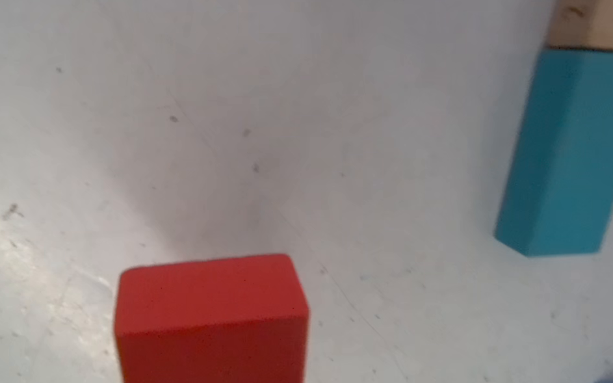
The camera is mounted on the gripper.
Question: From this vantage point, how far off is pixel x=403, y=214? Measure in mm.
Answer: It's about 149 millimeters away.

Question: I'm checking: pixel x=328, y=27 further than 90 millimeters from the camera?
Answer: yes

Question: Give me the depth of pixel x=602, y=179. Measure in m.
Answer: 0.153 meters from the camera.

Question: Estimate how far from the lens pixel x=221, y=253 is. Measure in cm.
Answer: I'd estimate 13.0 centimeters.

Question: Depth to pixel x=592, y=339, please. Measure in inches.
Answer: About 7.8 inches.

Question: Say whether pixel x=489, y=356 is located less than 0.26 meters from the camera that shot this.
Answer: yes

